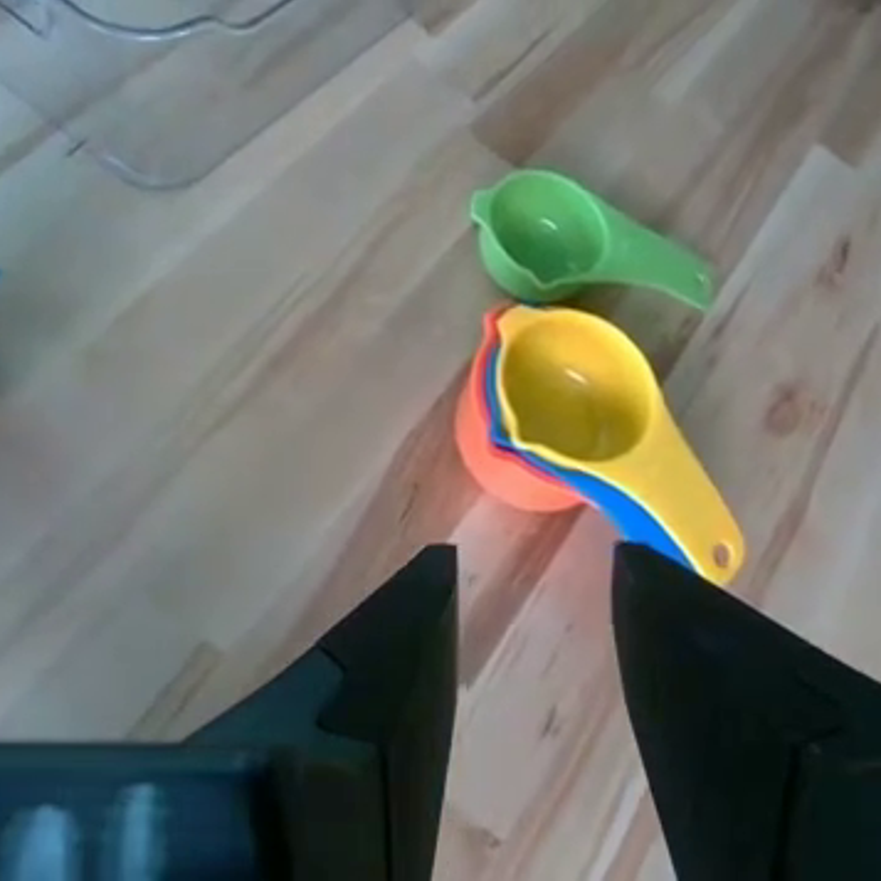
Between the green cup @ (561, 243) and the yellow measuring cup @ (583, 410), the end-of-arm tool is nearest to the yellow measuring cup.
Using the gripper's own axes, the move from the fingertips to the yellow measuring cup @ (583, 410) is 3.9 cm to the right, 5.4 cm down and 24.8 cm forward.
